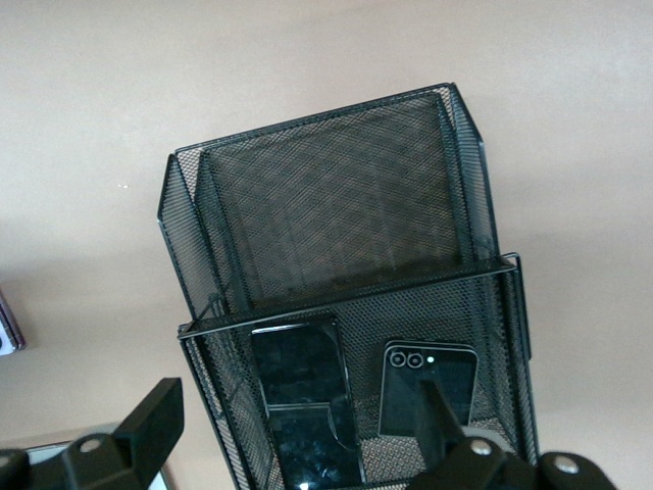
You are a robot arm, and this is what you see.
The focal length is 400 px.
### whats the distance gripper tips -> the long black slab at (307, 409)
Measure in cm. Round it.
Close to 18 cm.

### Given the gripper's current pointing direction, how far ahead of the fingertips is the squarish black phone at (401, 396) (cm)? Round it.
It's 14 cm.

### Which way should the end effector shift to line up with the squarish black phone at (401, 396), left or right?
Pretty sure it's right.

